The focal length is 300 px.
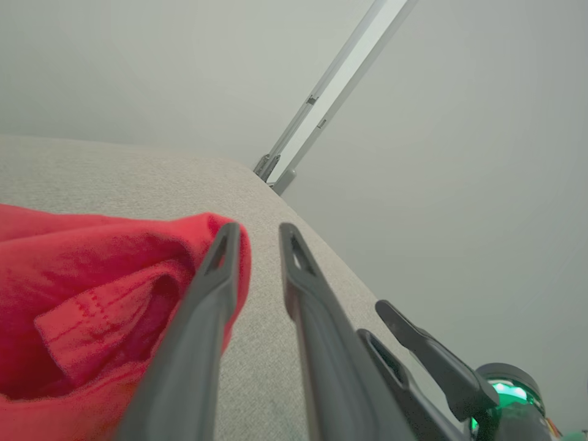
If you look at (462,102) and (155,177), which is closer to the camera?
(155,177)

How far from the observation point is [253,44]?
0.747 meters

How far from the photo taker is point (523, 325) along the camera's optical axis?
78.8 centimetres

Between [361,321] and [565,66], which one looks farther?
[565,66]

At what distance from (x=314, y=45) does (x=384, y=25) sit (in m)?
0.286

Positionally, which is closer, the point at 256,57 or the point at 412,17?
the point at 256,57

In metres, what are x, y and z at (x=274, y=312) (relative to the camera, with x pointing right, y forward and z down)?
(-0.021, 0.326, 0.099)

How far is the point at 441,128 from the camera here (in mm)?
887

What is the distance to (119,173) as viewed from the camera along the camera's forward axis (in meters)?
0.332

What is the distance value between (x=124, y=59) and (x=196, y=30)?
0.555 feet

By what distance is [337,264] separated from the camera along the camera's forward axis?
526mm

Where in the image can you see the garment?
(16, 294)

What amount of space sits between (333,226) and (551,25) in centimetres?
79.6

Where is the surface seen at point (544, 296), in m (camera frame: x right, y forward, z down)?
(0.609, 0.768, 0.185)

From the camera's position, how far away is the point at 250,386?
0.795 feet

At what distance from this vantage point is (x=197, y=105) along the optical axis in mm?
769

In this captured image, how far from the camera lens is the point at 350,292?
0.477 m

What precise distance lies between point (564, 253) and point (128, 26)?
3.497 ft
